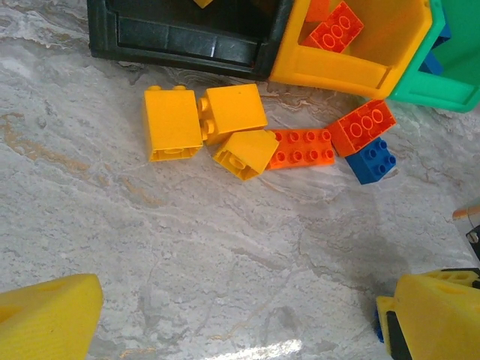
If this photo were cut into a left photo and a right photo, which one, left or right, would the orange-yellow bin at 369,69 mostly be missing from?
left
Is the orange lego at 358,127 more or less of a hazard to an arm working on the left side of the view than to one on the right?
less
